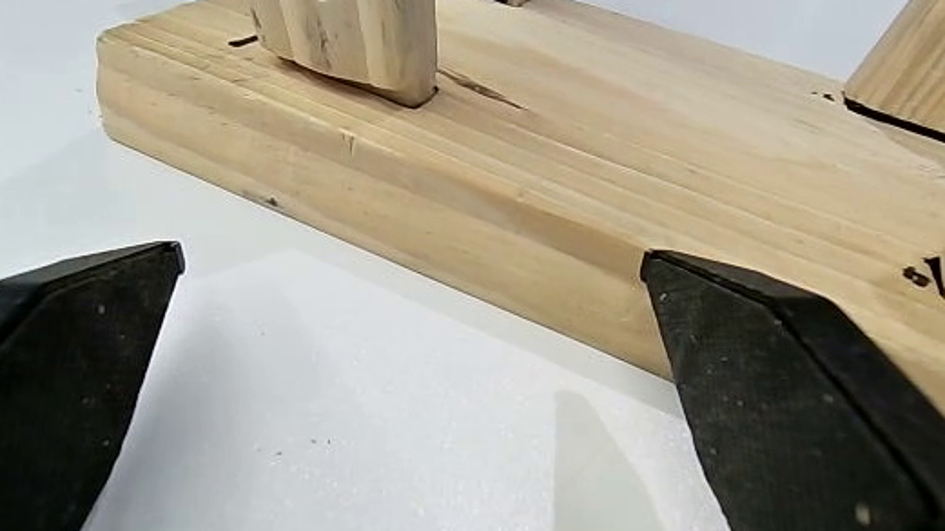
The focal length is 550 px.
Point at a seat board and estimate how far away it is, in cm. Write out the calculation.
Pixel: (445, 211)
Opposite edges: (107, 31), (935, 285)
Size in the image = √((935 − 107)² + (285 − 31)²) = 866 px
Actual size ≈ 20.5 cm
Depth = focal length × actual size ÷ size in the image = 550 × 20.5 ÷ 866 = 13.0 cm
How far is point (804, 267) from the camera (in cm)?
11.5
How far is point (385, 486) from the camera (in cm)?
9.7
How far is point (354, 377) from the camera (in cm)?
11.2
